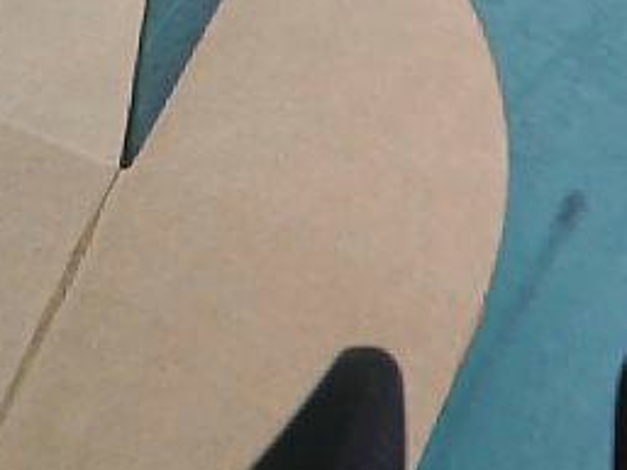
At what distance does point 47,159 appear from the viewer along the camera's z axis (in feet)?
1.06

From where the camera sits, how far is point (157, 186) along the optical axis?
324 millimetres

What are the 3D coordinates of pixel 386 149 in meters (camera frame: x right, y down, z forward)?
(0.019, -0.023, 0.322)

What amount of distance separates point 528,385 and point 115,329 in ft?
0.35

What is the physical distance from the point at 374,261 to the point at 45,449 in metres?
0.09

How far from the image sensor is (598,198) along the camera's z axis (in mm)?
321

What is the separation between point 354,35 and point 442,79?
0.03 metres

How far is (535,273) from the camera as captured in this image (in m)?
0.32

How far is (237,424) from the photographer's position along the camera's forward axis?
1.067 feet

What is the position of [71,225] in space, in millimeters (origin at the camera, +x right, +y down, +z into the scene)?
(-61, -3, 325)

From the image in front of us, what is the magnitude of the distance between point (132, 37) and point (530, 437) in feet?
0.49

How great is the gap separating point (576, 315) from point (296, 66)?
101 millimetres

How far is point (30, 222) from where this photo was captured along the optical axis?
0.33 meters

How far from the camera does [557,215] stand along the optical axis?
0.32 meters

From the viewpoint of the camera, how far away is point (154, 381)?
0.33m

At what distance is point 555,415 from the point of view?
0.32 meters

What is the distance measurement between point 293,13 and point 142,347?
9.5cm

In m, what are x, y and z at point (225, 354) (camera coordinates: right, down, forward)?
(-0.022, 0.031, 0.325)
